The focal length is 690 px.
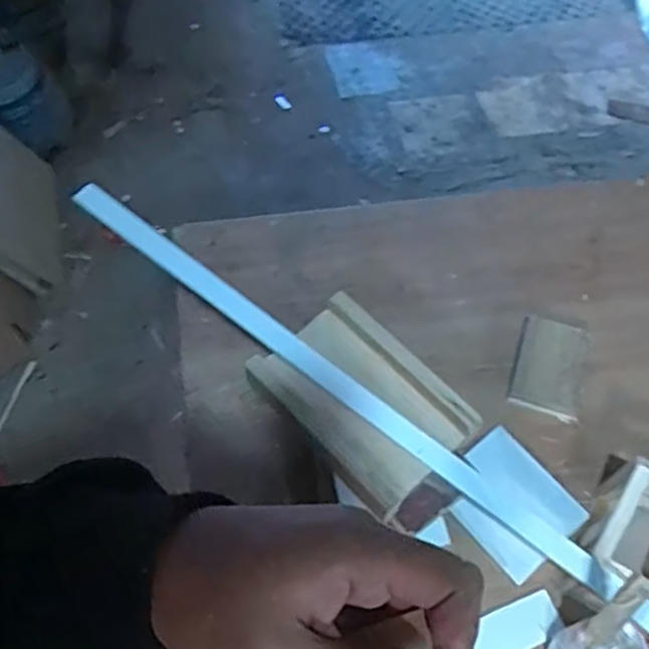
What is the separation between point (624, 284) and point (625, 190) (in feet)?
0.575

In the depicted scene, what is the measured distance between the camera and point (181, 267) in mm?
689

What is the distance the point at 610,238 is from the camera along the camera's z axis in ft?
3.060

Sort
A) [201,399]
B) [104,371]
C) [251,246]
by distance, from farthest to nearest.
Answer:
[104,371], [251,246], [201,399]

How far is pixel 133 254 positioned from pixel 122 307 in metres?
0.159

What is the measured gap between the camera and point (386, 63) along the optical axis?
221.4cm

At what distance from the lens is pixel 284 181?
1968mm

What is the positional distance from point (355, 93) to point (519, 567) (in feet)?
5.723

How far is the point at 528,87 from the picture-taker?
2.188 meters

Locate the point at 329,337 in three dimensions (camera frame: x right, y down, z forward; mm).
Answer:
(5, 13, 733)

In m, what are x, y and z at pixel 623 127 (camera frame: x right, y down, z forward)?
(0.919, -0.607, 2.132)

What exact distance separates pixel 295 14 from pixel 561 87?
910 mm

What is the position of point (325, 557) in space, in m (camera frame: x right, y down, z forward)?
(0.000, 0.079, 0.235)

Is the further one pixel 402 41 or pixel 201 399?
pixel 402 41

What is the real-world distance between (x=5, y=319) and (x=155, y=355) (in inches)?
13.69

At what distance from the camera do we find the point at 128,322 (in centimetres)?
168.1

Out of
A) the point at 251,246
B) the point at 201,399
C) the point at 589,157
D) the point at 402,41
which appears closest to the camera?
the point at 201,399

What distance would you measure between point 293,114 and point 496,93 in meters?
0.634

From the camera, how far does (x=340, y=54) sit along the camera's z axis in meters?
2.211

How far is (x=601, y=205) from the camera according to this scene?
967 mm

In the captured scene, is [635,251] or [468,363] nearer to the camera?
[468,363]

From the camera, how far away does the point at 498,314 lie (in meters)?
0.863

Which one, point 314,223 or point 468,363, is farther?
point 314,223
